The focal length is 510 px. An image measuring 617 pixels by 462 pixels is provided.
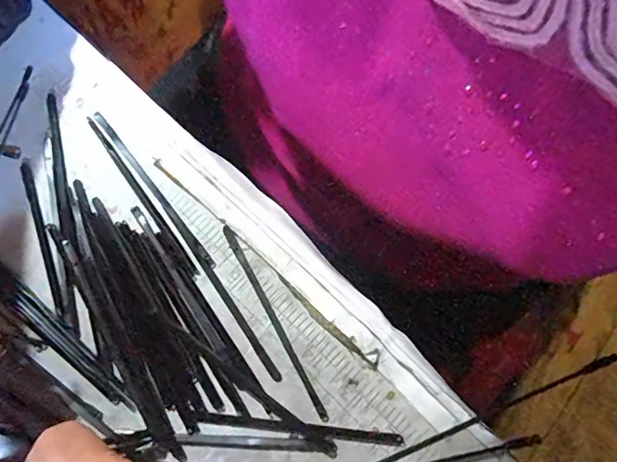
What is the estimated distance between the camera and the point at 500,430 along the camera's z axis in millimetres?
234

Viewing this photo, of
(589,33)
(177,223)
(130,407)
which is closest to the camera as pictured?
(589,33)

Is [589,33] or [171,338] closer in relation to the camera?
[589,33]

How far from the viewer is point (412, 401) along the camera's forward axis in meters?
0.232

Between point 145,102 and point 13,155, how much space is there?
72mm

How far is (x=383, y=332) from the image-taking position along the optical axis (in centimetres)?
23.6

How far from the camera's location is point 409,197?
0.264 metres

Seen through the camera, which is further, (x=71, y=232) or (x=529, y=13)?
(x=71, y=232)

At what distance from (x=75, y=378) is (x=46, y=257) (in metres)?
0.059

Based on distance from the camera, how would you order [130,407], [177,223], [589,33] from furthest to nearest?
[177,223]
[130,407]
[589,33]

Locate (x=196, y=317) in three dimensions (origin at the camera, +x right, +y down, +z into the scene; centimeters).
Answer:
(-5.3, 4.1, 23.6)

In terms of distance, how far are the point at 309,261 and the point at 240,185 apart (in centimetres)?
5.2

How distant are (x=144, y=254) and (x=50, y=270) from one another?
0.148 ft

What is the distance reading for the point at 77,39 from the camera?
0.880ft

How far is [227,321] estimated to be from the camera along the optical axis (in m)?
0.237

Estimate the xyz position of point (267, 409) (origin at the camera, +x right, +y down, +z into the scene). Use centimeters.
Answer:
(-1.9, 8.1, 22.9)

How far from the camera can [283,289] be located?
244mm

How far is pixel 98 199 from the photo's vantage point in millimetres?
246

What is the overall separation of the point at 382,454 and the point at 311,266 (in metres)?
0.090

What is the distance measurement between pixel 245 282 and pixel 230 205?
3.9 cm

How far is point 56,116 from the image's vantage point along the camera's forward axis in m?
0.255

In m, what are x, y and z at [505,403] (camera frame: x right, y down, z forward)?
(0.091, 0.080, 0.241)

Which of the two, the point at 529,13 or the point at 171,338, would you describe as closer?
the point at 529,13
